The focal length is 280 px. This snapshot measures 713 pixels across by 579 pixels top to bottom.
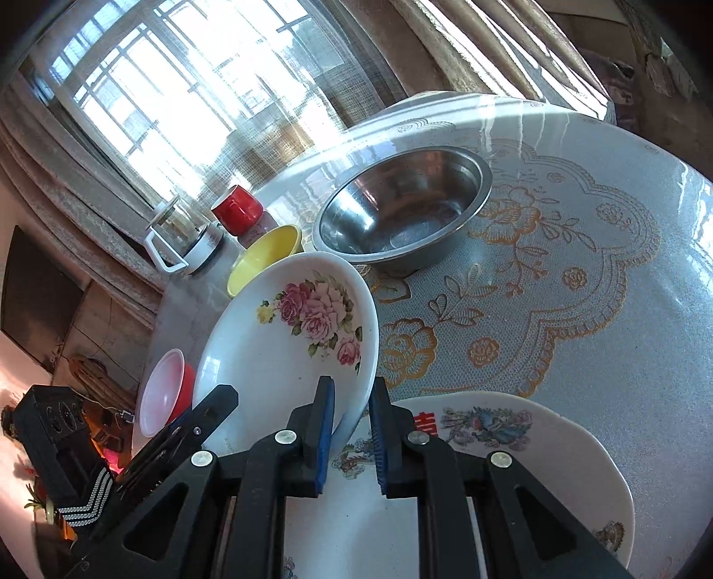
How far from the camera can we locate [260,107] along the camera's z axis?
2.394ft

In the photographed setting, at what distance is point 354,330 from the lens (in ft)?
0.473

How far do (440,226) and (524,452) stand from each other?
213mm

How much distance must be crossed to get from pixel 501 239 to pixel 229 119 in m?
1.004

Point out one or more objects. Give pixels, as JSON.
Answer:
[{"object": "lace cloth", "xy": [557, 290]}]

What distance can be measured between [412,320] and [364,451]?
0.110 metres

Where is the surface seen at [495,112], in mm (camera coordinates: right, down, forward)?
(259, -357, 344)

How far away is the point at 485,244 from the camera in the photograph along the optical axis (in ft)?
0.694

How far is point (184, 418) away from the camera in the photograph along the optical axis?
12.8 cm

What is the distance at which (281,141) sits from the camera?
0.826 meters

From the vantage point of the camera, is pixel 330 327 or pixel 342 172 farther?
pixel 342 172

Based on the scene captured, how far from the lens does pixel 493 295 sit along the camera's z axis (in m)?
0.183

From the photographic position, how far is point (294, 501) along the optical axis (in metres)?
0.127

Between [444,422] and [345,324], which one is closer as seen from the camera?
[444,422]

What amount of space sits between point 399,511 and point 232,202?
530mm

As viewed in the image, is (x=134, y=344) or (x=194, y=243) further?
(x=134, y=344)

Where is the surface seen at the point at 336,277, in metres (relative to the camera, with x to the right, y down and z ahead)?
(-0.009, -0.019, 0.154)

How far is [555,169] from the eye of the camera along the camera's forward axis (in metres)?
0.213
